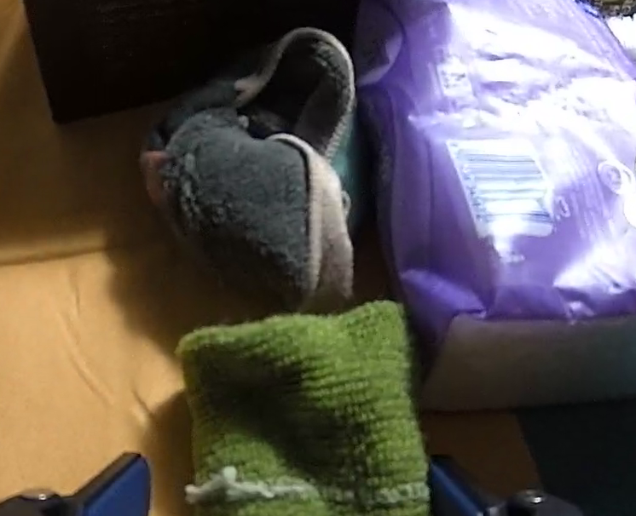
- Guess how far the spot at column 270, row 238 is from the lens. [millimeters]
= 175
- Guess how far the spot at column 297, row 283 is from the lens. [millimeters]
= 174
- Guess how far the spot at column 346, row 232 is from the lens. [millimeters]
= 182
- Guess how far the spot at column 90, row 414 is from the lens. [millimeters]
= 173
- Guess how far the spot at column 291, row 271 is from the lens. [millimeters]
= 174
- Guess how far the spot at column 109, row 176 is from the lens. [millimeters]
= 230
